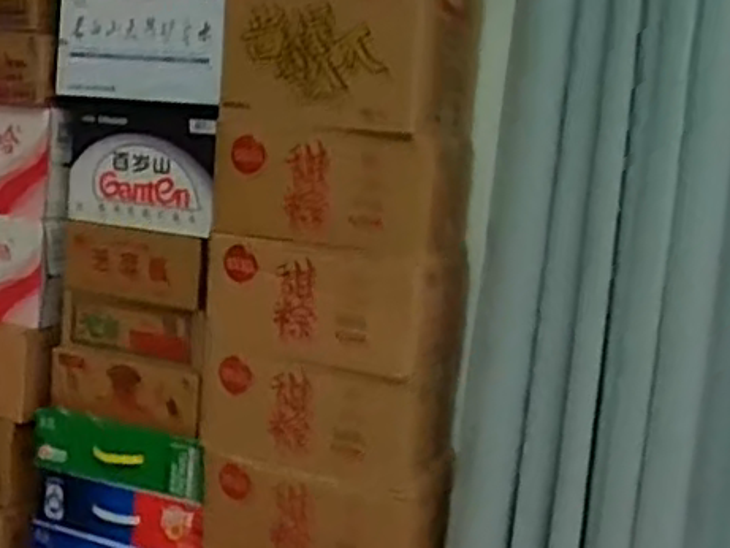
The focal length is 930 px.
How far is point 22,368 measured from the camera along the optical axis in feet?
5.974

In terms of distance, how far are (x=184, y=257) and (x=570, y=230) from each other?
687mm

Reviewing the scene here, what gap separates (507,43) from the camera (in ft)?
5.139

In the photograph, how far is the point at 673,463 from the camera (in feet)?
4.768

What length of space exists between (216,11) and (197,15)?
0.043 metres

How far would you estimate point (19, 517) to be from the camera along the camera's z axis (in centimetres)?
182.0

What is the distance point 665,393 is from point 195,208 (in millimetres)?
854

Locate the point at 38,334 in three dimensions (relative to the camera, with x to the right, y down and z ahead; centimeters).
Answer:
(-63.8, 11.9, 181.4)

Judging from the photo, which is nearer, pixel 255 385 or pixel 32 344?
pixel 255 385

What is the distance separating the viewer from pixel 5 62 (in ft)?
5.858

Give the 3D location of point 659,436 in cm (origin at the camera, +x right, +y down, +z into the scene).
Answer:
(45.4, 25.0, 144.4)

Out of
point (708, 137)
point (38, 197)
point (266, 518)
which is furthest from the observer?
point (38, 197)

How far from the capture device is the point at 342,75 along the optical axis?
149.8 cm

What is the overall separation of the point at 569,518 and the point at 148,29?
1.110m

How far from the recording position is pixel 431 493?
160.0cm

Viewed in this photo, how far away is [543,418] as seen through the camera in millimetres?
1534

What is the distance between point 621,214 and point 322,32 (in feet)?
1.819

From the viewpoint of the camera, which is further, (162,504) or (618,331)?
(162,504)

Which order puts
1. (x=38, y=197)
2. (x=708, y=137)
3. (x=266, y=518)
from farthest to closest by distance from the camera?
(x=38, y=197) > (x=266, y=518) > (x=708, y=137)

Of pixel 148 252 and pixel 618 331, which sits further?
pixel 148 252

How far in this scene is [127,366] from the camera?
1.756m

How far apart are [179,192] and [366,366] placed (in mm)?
476

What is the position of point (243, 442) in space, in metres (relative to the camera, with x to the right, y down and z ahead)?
(-0.214, 0.295, 1.631)
